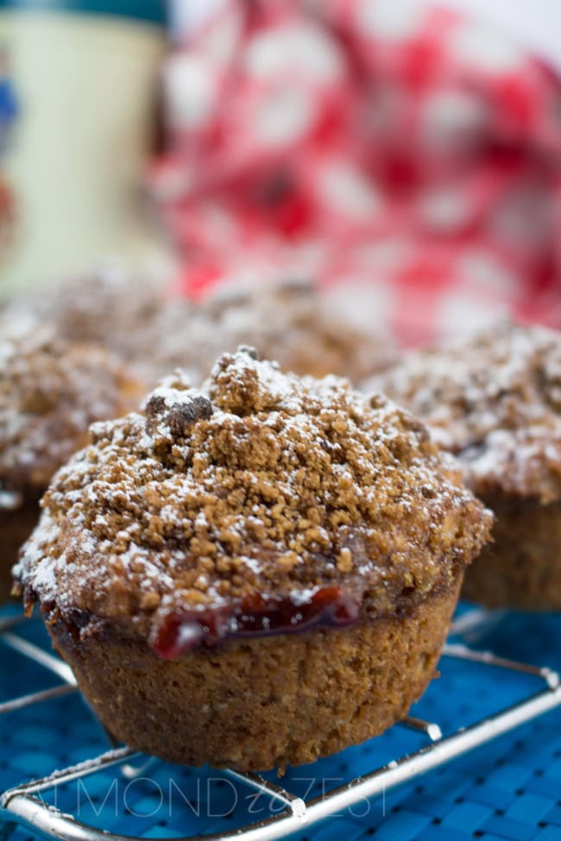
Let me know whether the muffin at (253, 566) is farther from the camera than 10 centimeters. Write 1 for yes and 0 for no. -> 1
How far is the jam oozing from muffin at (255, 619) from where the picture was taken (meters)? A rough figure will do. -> Looks like 0.22 meters.
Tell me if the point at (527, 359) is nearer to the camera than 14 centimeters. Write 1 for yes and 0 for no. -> 0
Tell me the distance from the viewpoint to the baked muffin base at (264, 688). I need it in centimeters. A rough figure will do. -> That's 23 centimeters.
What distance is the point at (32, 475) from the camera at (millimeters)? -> It's 292 millimeters away.
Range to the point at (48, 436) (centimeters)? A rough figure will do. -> That's 30 centimeters.
